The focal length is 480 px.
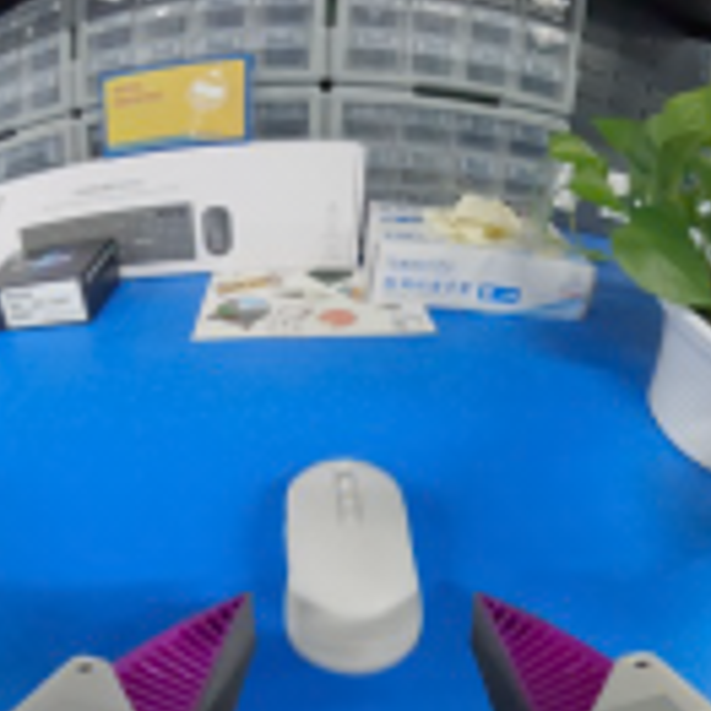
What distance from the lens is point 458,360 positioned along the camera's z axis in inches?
14.95

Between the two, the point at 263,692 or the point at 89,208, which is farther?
the point at 89,208

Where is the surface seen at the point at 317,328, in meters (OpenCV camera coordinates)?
(-0.032, -0.024, 0.408)

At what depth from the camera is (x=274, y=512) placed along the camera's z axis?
0.819 ft

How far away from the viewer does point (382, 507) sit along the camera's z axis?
0.750ft

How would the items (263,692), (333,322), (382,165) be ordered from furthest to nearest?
(382,165)
(333,322)
(263,692)

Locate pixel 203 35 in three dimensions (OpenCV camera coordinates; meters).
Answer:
(-0.157, -0.347, 0.396)

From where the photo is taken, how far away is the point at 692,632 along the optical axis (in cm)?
18.2

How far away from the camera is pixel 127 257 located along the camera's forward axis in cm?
46.8

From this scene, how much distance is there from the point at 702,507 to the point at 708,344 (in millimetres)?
121

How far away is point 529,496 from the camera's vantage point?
268mm

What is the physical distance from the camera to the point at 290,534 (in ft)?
0.704

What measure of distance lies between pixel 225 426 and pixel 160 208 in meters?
0.268

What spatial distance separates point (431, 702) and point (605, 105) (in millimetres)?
788

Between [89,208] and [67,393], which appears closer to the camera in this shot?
[67,393]

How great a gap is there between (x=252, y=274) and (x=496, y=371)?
0.880ft

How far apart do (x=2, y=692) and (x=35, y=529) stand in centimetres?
10.7

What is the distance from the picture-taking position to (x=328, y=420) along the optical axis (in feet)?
1.028

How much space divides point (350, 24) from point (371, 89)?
0.081 meters

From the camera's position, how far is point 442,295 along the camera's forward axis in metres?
0.441

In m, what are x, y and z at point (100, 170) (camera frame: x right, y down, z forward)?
(-0.259, -0.199, 0.411)

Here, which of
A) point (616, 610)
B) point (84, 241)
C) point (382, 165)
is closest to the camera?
point (616, 610)

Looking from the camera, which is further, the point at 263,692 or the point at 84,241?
the point at 84,241
